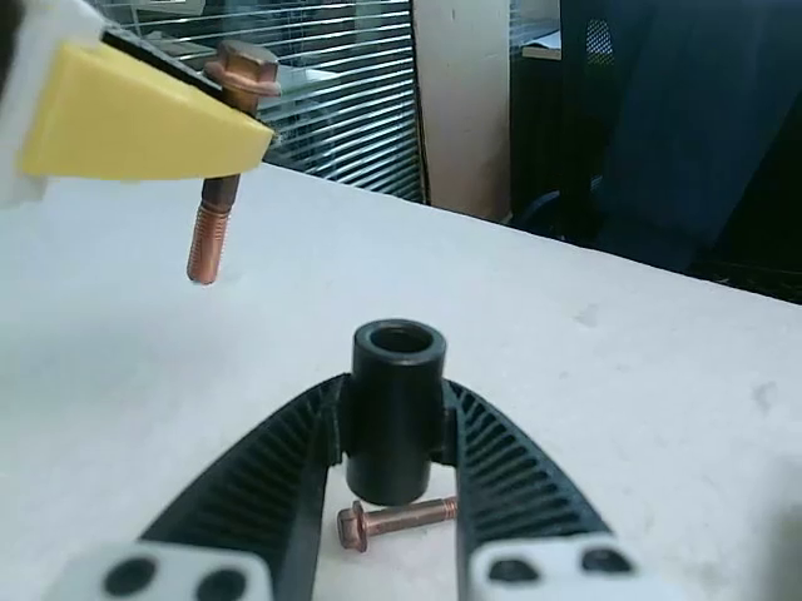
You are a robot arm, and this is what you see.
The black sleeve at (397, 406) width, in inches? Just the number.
0.8
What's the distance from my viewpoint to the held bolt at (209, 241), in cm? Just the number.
17.4
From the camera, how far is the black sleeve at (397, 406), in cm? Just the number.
11.9
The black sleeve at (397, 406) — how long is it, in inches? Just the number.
1.7
